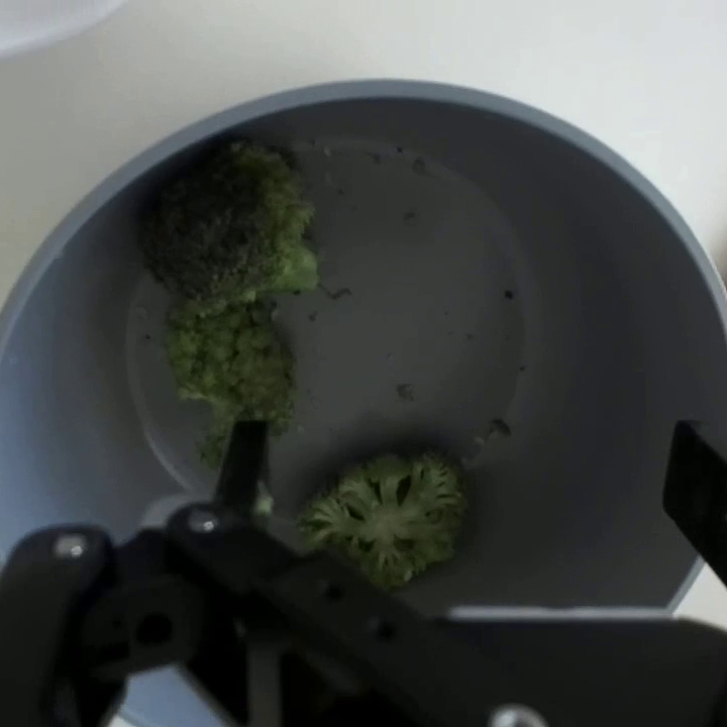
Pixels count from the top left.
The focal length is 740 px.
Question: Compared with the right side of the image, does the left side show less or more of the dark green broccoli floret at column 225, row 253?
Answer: More

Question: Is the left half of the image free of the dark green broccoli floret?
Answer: No

